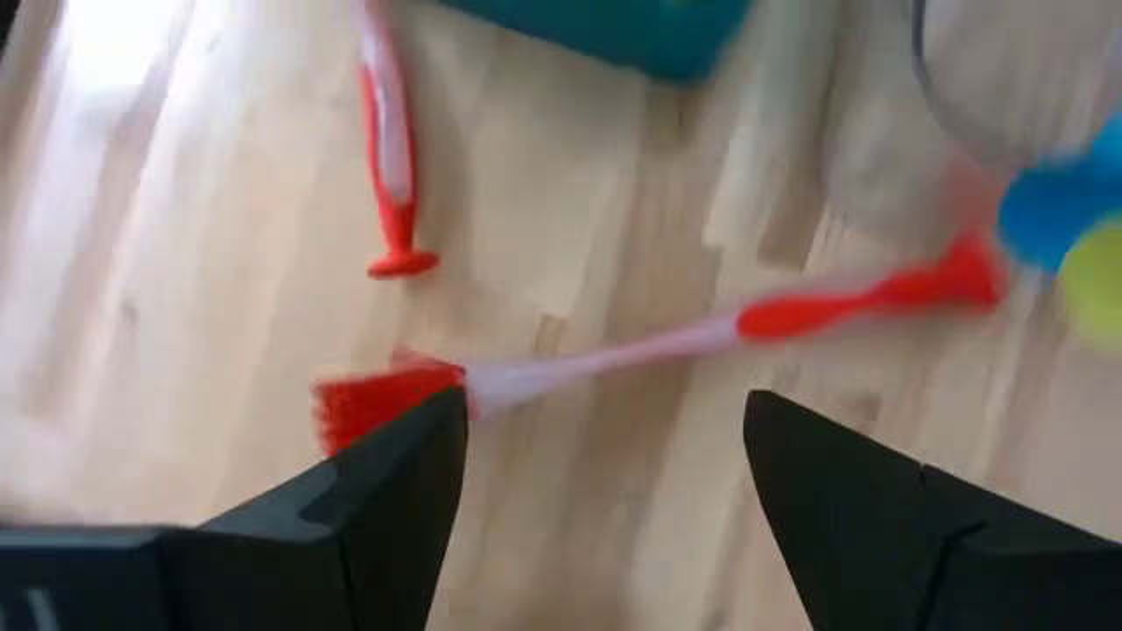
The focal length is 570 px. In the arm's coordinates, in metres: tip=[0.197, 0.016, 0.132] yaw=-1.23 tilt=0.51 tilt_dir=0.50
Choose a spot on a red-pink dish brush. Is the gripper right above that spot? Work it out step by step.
Red-pink dish brush: at (703, 333)
Going straight down, the gripper lands at: (618, 414)
Error right in the picture ≈ 0.036 m
Error up in the picture ≈ 0.033 m
Picture right, in the arm's axes = (cos(yaw), sin(yaw)) = (cos(-1.23), sin(-1.23)) = (0.334, -0.942)
Picture up, in the arm's axes = (-sin(yaw), cos(yaw)) = (0.942, 0.334)
Move = error right · picture right + error up · picture up = 0.036 · (0.334, -0.942) + 0.033 · (0.942, 0.334) = (0.043, -0.023) m
New position = tip + move = (0.197, 0.016) + (0.043, -0.023) = (0.240, -0.007) m
Distance to move = √(0.043² + (-0.023)²) = 0.049 m
Lined up (within 0.02 m)? 0.049 ≥ 0.02, so no
